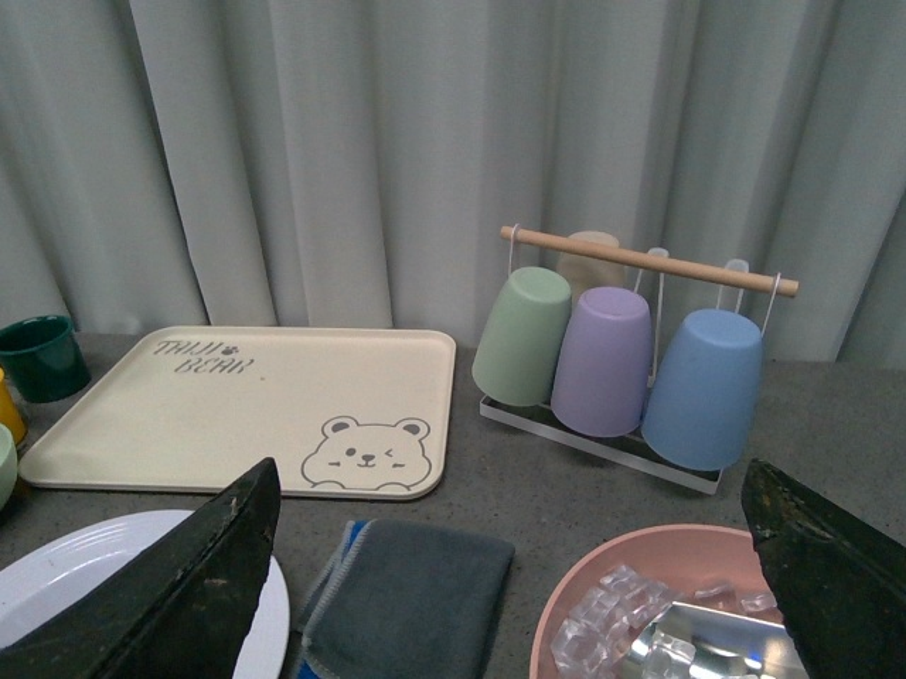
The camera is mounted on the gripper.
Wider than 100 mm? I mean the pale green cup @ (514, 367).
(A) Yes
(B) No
B
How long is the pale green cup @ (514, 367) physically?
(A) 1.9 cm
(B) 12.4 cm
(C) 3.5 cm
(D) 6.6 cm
B
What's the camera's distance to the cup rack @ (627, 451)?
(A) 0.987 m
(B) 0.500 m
B
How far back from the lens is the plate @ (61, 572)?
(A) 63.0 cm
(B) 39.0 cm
B
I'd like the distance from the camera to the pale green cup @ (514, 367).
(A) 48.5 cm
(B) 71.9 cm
A
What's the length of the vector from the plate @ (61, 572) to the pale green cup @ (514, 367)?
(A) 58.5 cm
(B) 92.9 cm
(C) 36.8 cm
C
